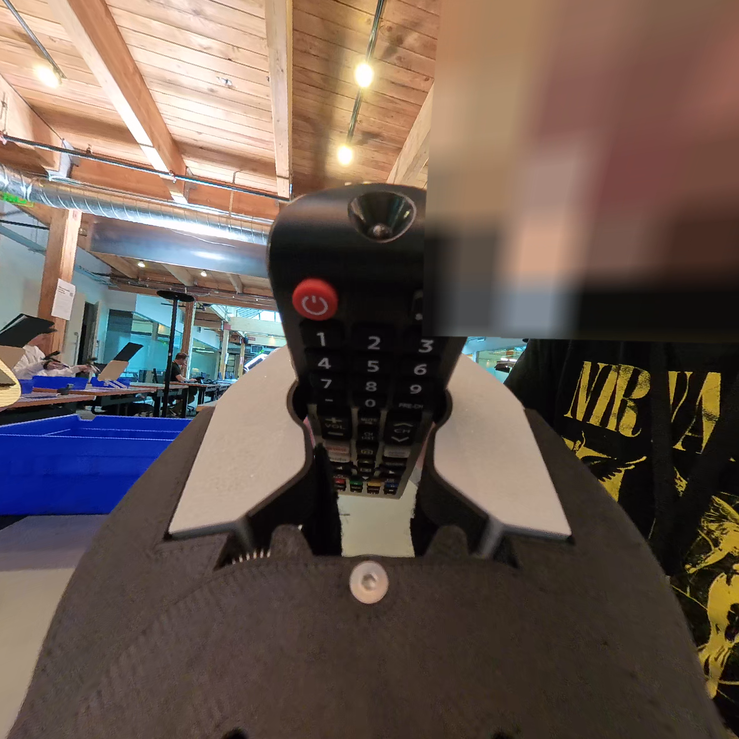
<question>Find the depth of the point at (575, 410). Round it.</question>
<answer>0.35 metres</answer>
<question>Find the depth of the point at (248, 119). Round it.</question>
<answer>2.99 metres</answer>
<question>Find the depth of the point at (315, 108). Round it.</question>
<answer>2.82 metres</answer>
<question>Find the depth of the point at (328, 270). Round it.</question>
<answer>0.06 metres</answer>
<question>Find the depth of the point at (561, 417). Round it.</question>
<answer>0.37 metres</answer>
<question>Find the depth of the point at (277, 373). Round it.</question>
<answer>0.10 metres</answer>
